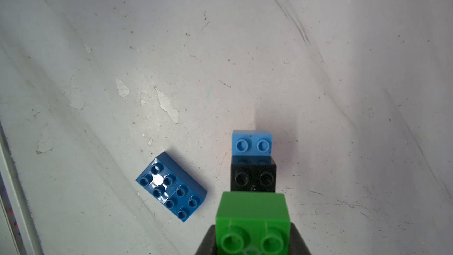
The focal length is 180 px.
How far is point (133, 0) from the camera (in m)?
0.168
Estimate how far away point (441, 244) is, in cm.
23.3
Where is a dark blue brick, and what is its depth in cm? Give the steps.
Location: (164, 178)
Endpoints: (149, 165), (196, 209)
Apparent size = sqrt((196 - 149)**2 + (209 - 165)**2) = 64 px
Actual size ~ 6.2 cm
Distance from the camera = focal length * actual size / apparent size = 180 * 6.2 / 64 = 17.4 cm
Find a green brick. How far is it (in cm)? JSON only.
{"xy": [252, 215], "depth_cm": 7.3}
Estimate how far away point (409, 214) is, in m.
0.223
